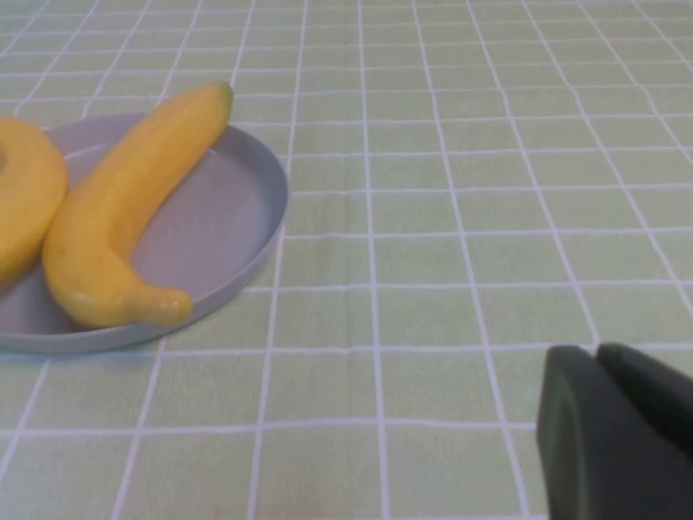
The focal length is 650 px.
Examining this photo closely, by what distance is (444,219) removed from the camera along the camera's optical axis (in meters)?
0.378

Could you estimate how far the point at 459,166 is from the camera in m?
0.422

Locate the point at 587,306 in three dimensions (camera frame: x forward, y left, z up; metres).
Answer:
(0.323, -0.119, -0.016)

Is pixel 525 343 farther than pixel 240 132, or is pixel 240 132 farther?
pixel 240 132

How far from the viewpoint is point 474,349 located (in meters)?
0.300

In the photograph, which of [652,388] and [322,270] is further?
[322,270]

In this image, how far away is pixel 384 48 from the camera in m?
0.569

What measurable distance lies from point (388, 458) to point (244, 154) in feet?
0.731

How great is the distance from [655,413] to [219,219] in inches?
11.95

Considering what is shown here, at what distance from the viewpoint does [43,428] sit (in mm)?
268

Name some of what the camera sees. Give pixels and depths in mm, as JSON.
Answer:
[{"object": "grey-blue plate", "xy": [218, 217], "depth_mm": 372}, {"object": "banana", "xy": [125, 211], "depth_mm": 330}]

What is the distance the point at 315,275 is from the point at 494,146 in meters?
0.175

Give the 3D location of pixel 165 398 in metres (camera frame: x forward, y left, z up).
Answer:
(0.280, 0.076, -0.053)

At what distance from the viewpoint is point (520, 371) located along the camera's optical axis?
0.954 feet

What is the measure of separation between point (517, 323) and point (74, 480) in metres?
0.202

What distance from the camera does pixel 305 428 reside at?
10.53 inches

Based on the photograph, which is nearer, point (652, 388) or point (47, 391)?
point (652, 388)

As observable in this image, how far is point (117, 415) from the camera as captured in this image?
27.3 cm
